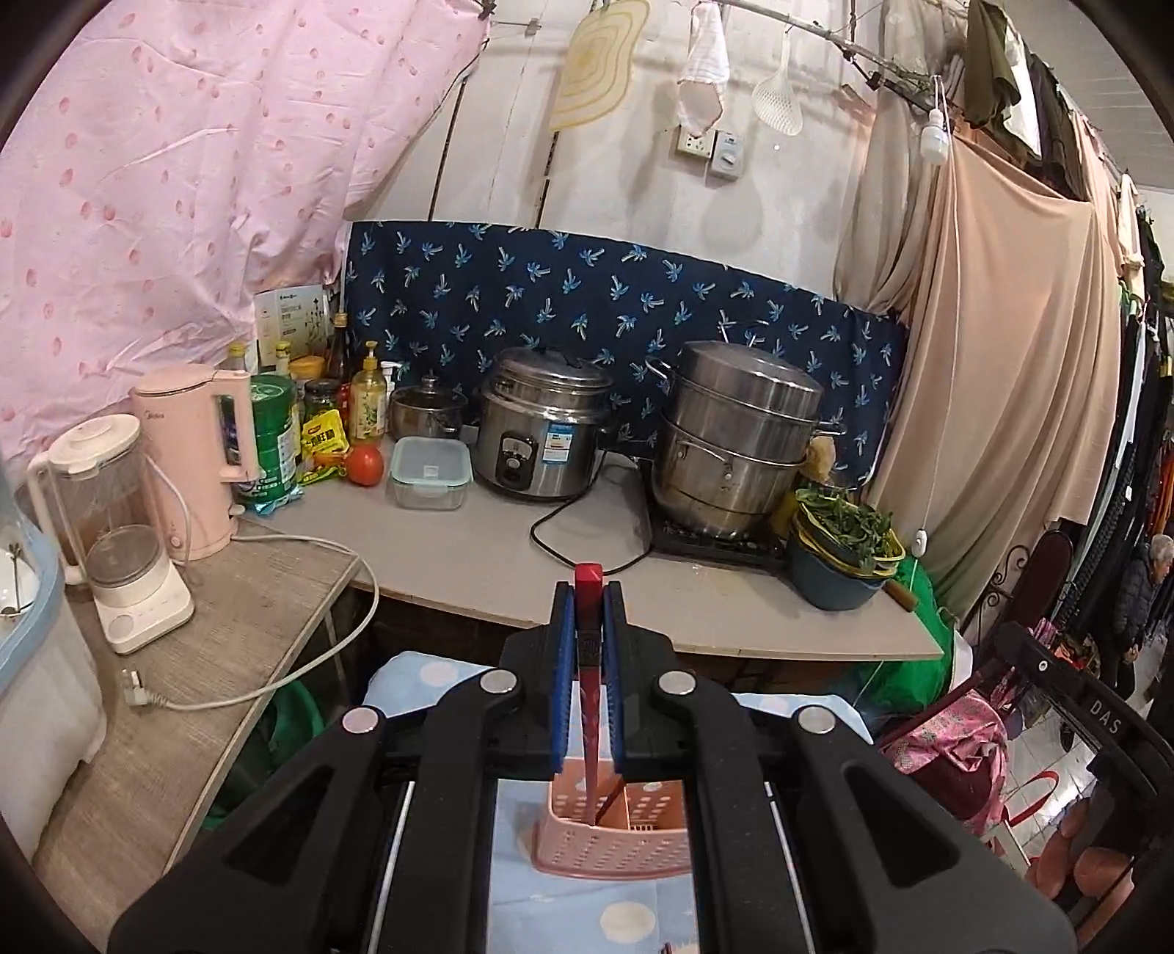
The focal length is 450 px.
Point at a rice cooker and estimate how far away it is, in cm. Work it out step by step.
Position in the image: (543, 434)
Opposite edges: (480, 418), (599, 432)
Span in the image = √((599 - 480)² + (432 - 418)²) = 120 px
Real span ≈ 22.4 cm
Distance = focal length × real span / span in the image = 450 × 22.4 / 120 = 84.0 cm
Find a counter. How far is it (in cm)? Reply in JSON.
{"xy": [469, 551], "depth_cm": 68.8}
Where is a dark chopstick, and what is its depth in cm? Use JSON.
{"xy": [611, 796], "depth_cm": 31.3}
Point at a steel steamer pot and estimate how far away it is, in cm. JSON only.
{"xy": [734, 434], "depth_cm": 70.8}
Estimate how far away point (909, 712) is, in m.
0.770
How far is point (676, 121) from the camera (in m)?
0.870
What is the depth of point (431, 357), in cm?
106.8
